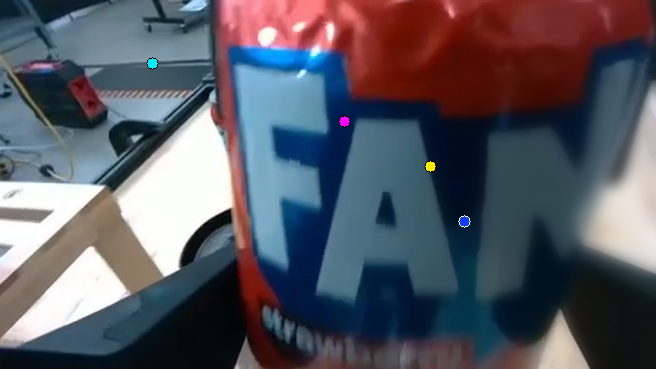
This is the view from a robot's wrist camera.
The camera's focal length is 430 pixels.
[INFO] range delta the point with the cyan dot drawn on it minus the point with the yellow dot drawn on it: 348.9 centimeters
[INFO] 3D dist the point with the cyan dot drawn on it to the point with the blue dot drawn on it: 388.5 centimeters
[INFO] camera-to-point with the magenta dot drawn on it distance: 5.7 centimeters
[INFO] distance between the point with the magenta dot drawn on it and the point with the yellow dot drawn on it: 1.3 centimeters
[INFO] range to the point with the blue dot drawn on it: 6.0 centimeters
